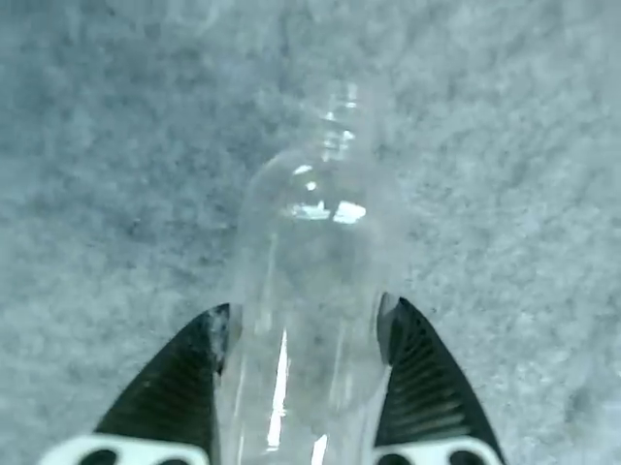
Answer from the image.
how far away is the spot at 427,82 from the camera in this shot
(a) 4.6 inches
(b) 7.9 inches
(a) 4.6 inches

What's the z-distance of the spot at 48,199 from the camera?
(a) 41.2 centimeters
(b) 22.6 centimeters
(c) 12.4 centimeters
(c) 12.4 centimeters

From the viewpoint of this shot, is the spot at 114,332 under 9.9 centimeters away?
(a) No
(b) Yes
(a) No

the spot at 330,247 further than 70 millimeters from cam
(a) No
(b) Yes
(b) Yes

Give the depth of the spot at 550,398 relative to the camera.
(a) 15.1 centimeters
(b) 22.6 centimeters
(a) 15.1 centimeters

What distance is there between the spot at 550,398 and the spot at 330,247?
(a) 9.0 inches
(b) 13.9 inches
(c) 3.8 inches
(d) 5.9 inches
(c) 3.8 inches

